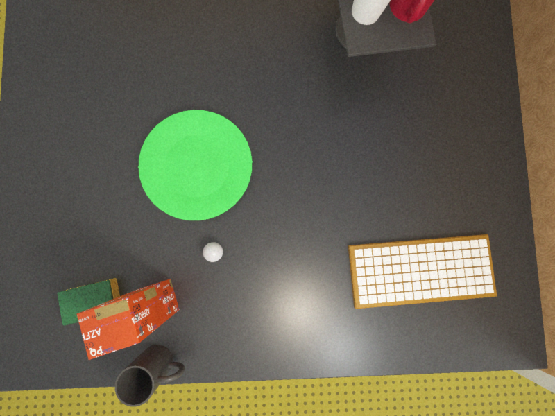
| point (x=539, y=148) depth (from camera) | 25.7 inches |
| measured depth of the sponge at (x=85, y=299) | 23.4 inches |
| the box at (x=127, y=318) depth estimate | 17.1 inches |
| estimated depth of the mug at (x=139, y=381) | 22.9 inches |
| straight-line distance the sponge at (x=85, y=299) to point (x=272, y=251) | 14.7 inches |
| d(the mug at (x=139, y=381), the box at (x=127, y=318)) | 9.1 inches |
